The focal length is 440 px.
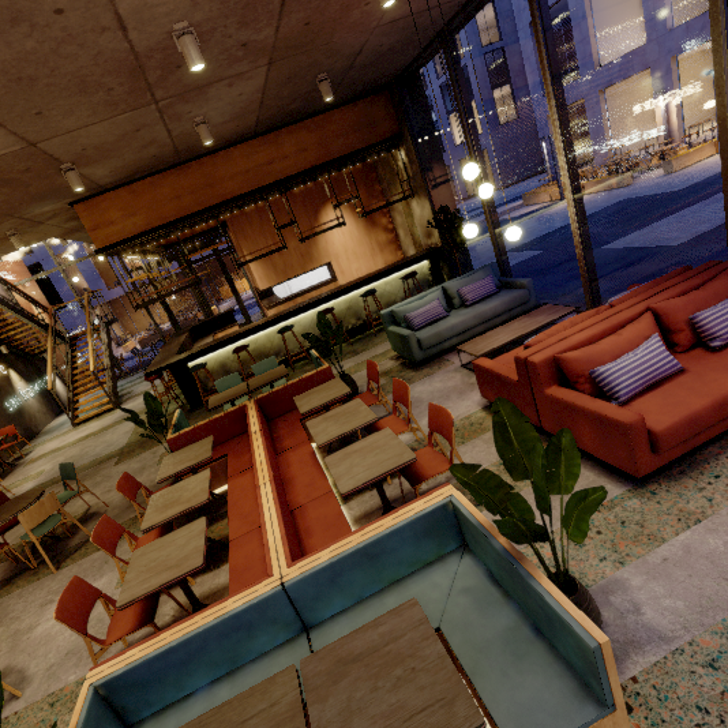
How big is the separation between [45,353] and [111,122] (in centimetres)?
1339

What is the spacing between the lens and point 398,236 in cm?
1202

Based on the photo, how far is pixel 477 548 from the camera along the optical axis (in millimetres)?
2580

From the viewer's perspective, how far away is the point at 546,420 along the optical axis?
13.5 ft

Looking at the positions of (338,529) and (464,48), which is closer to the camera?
(338,529)

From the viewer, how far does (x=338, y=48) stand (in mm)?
6041

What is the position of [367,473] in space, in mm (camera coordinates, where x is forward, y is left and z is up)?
(3345, -20, -849)

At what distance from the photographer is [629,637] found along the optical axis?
2417 millimetres

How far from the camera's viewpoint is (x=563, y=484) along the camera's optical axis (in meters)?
2.35

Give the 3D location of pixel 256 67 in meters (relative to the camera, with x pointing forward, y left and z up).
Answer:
(5.52, 1.36, 3.72)

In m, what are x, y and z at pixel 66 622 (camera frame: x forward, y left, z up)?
(2.92, 2.09, -1.81)

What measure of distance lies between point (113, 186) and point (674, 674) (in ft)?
32.3

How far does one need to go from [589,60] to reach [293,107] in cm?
2352

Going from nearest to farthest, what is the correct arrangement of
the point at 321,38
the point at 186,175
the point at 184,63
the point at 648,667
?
1. the point at 648,667
2. the point at 184,63
3. the point at 321,38
4. the point at 186,175

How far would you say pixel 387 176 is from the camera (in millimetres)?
11053

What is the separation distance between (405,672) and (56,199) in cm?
890

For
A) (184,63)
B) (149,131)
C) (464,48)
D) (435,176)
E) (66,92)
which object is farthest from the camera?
(464,48)

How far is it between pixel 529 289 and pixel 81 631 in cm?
717

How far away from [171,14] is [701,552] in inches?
221

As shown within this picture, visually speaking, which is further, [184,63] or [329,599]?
[184,63]

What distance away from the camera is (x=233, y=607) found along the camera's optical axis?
2479 mm

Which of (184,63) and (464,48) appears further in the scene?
(464,48)

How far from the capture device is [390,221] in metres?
12.0
